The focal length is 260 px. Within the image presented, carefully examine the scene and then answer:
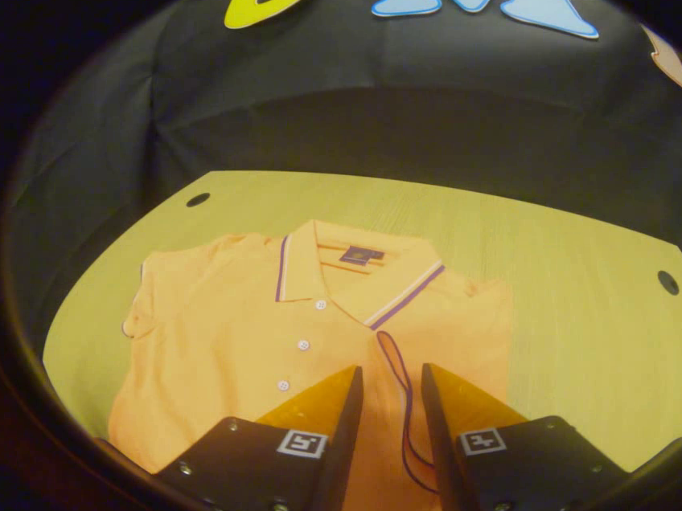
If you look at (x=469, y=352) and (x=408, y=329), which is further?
(x=408, y=329)

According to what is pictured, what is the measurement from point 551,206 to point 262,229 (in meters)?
0.444

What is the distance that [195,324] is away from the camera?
22.7cm

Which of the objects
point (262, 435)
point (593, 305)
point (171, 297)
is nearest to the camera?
point (262, 435)

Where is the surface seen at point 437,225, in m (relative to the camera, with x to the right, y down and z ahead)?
(0.117, -0.042, 0.295)

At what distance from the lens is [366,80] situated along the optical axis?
12.19 inches

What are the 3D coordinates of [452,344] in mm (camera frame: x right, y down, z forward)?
(83, 78, 173)

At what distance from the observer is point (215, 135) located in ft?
1.717

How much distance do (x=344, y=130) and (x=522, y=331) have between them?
0.409m

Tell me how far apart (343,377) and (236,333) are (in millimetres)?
126

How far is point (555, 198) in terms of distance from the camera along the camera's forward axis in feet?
0.953

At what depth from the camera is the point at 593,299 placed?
165 mm

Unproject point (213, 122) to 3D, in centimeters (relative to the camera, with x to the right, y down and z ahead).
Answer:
(-33.5, -36.3, 49.8)

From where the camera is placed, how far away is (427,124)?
0.320 metres

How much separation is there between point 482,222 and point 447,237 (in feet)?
0.205

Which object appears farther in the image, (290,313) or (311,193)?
(311,193)

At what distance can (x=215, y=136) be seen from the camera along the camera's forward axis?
0.527m

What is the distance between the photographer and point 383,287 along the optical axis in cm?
23.3

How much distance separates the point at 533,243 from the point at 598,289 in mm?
105

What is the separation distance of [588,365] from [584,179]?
31.8 cm

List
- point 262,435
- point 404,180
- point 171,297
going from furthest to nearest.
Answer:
point 404,180 > point 171,297 > point 262,435

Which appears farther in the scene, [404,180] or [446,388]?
[404,180]

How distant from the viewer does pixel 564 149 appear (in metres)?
0.236
